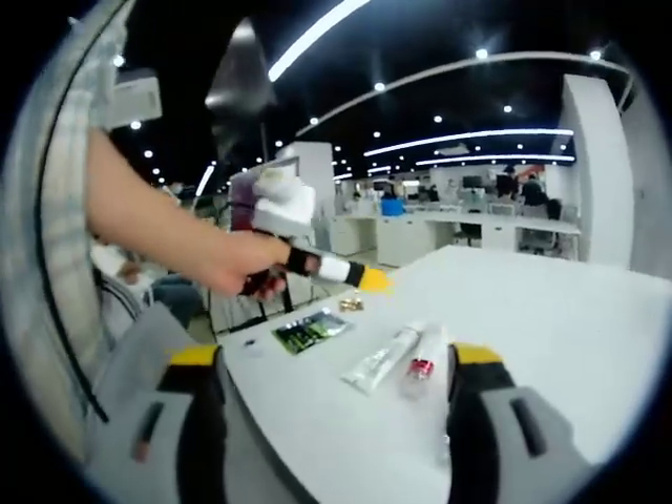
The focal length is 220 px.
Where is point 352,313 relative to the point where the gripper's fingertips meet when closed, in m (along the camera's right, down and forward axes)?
(0.027, 0.099, 0.395)

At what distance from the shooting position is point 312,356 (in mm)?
368

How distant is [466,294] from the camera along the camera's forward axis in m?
0.524

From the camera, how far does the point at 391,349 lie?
0.337m

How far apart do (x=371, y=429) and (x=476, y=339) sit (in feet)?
0.880

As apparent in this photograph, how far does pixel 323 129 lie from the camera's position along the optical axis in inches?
170.41

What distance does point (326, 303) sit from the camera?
589 mm

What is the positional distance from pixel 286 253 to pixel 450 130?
5.346 m

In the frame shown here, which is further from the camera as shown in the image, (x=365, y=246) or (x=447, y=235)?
(x=365, y=246)

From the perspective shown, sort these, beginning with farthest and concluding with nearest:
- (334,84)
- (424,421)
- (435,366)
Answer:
(334,84), (435,366), (424,421)

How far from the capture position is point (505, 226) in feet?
5.728

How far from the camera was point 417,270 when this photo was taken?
0.778m

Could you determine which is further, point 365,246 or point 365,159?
point 365,159

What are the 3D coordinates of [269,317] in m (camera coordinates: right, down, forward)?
(-0.631, 0.634, 1.935)

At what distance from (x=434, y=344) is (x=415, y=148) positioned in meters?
5.926

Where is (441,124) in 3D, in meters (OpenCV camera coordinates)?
(2.244, -2.690, 3.755)

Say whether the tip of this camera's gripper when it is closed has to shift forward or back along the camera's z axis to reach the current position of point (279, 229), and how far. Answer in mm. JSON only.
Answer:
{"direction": "forward", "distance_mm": 108}

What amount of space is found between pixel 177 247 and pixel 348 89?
3.540 meters

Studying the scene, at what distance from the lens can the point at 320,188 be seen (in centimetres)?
473.5

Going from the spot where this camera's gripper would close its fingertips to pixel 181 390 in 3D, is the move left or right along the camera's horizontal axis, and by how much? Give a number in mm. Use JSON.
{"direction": "left", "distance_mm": 72}

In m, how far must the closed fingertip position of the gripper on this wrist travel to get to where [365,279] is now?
0.124

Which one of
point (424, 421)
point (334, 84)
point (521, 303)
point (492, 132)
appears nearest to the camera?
point (424, 421)

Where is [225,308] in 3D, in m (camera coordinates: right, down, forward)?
(-0.946, 0.494, 1.657)

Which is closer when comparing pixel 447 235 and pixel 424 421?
pixel 424 421

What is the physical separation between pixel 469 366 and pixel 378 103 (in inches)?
163.21

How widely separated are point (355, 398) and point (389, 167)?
5843mm

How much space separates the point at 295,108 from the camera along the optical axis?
3198 mm
